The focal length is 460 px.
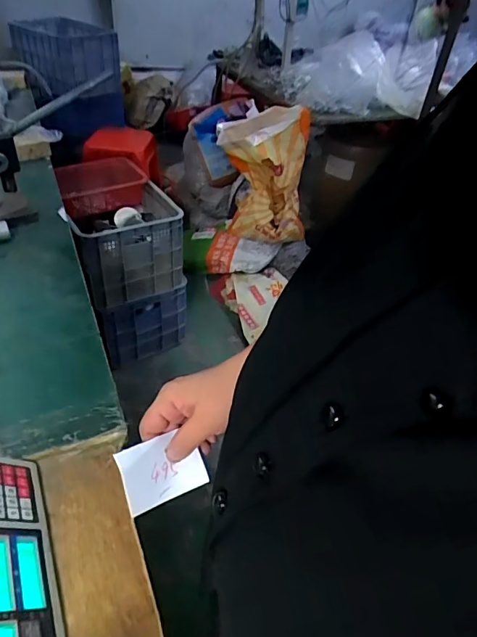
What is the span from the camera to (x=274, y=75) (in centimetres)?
214.7

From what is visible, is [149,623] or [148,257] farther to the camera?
[148,257]

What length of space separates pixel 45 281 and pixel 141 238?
1.848 feet

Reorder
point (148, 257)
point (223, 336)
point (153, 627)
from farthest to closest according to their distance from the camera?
point (223, 336)
point (148, 257)
point (153, 627)

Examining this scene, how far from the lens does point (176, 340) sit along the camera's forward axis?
67.14 inches

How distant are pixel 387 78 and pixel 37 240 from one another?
71.88 inches

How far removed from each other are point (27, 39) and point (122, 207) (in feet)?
2.659

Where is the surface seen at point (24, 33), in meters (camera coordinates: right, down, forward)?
(-0.800, -1.063, 1.702)

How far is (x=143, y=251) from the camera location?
1.402 meters

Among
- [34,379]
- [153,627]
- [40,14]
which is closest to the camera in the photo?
[153,627]

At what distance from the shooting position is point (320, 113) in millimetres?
1859

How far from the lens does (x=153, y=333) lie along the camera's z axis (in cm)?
160.6

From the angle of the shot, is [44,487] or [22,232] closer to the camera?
[44,487]

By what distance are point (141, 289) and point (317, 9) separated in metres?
1.762

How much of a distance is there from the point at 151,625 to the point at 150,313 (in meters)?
1.166

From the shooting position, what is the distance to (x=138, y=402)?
1486 millimetres

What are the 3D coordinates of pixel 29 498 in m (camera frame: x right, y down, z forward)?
(-0.238, 0.205, 0.519)

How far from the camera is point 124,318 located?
1.516 metres

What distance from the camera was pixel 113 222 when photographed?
5.155 feet

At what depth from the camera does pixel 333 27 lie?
237.2 cm

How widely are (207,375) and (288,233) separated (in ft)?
5.498

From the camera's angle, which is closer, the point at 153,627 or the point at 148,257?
the point at 153,627

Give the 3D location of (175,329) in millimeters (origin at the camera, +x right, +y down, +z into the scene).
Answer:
(-231, 39, 1675)
